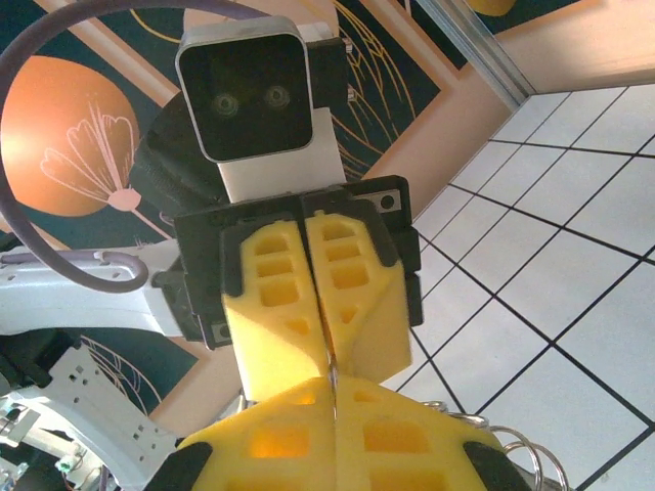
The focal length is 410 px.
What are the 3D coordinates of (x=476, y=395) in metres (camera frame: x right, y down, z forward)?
(0.139, 0.135, 0.374)

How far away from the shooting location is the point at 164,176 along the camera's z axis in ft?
0.720

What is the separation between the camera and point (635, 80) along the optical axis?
502 mm

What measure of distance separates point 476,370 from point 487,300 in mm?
87

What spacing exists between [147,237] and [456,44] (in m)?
0.649

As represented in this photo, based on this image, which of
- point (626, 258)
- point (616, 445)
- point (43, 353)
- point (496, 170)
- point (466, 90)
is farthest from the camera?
point (466, 90)

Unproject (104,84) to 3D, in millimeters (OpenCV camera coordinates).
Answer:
(-365, -272, 658)

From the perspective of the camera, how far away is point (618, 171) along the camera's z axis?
41.4cm

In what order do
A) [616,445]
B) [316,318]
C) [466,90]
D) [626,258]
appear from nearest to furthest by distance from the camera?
[316,318] → [616,445] → [626,258] → [466,90]

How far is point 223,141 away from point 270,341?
81mm

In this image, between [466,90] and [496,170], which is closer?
[496,170]

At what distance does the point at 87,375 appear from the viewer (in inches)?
16.63

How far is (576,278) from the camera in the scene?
1.215 feet

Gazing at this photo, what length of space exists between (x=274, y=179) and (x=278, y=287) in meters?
0.065

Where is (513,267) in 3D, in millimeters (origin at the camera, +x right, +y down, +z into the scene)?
(206, 20, 445)

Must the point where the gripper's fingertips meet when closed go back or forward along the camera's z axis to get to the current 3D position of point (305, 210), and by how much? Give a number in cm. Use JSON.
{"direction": "forward", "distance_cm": 5.8}

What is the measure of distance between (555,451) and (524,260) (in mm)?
208

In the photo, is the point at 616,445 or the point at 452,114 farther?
the point at 452,114

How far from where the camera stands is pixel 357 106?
2.348 feet

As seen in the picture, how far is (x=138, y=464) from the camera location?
46.9cm

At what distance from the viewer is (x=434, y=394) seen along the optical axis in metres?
0.416

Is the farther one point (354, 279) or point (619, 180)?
point (619, 180)

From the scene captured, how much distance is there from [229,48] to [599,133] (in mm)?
502

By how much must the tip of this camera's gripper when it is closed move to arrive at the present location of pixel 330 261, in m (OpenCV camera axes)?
(-0.001, -0.031, 0.036)

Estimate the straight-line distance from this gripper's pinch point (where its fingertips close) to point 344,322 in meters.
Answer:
0.021

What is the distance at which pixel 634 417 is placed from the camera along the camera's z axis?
0.264m

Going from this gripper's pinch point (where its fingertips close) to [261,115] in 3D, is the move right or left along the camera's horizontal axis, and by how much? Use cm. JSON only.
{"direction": "left", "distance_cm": 2.6}
